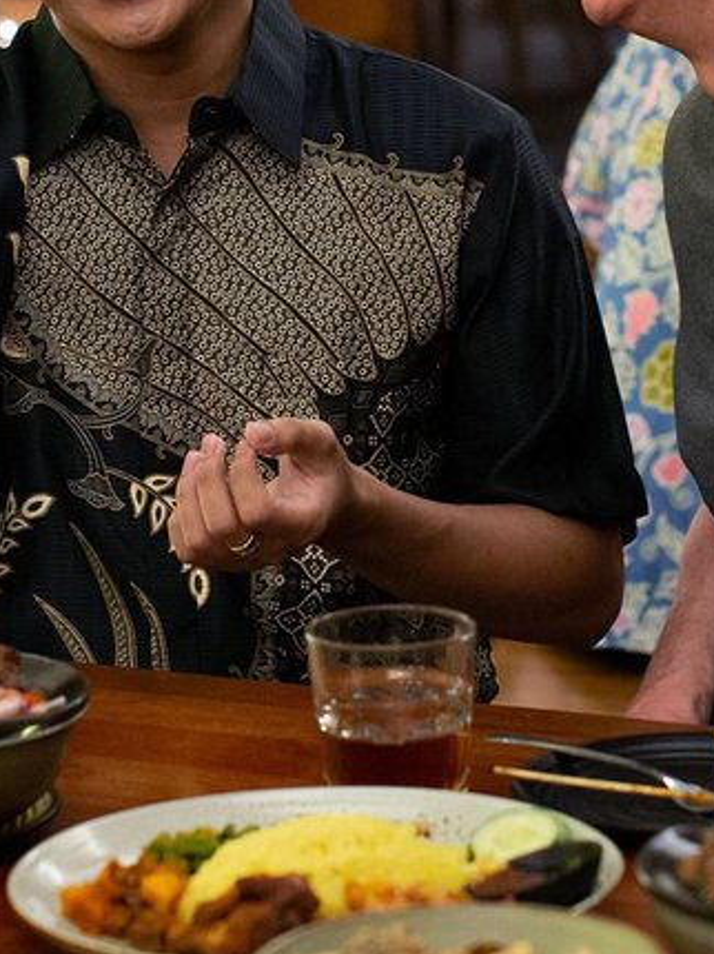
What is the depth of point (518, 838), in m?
1.436
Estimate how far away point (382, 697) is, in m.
1.551
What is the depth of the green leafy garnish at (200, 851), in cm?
142.7
